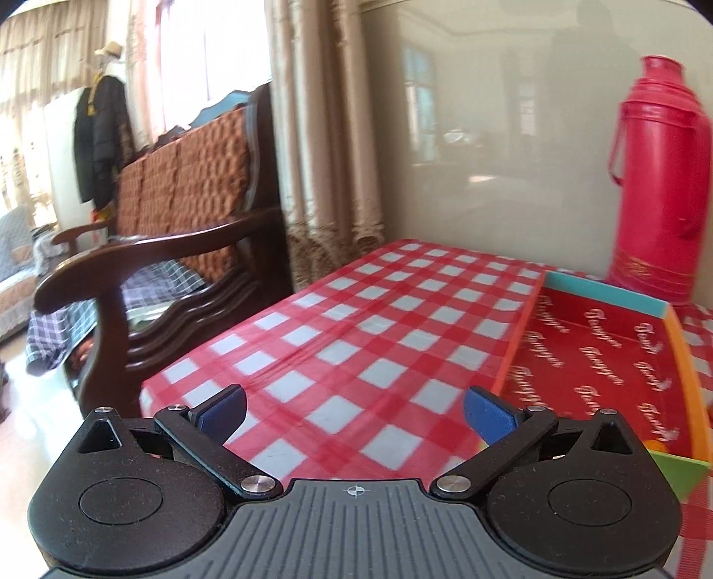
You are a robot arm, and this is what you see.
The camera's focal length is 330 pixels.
- Please estimate how far the surface at x=563, y=482 lies from the desk at x=357, y=321. Report lengths in centimeters. A rough figure will do. Say it as you would aloud.
- Thirty-three centimetres.
- Please estimate how far the surface at x=239, y=62 lies from the surface at x=247, y=468. Report lengths in centimeters. A rough figure will do. Say it as you would aloud.
- One hundred thirty-three centimetres.
- Please estimate how far the surface at x=356, y=393 lies from the surface at x=599, y=92. Report lengths in centimeters. A rough figure will do. Say it as you would aloud.
- Fifty-seven centimetres.
